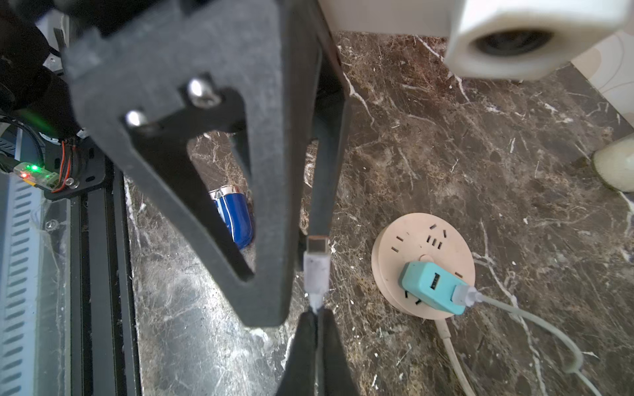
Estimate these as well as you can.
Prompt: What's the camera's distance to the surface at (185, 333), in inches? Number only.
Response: 9

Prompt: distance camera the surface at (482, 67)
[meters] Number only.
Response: 0.07

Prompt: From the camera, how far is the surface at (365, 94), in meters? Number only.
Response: 0.34

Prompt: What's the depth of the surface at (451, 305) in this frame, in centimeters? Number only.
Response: 18

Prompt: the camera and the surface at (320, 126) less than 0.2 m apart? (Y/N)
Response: Y

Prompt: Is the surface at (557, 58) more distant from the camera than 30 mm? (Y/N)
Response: Y

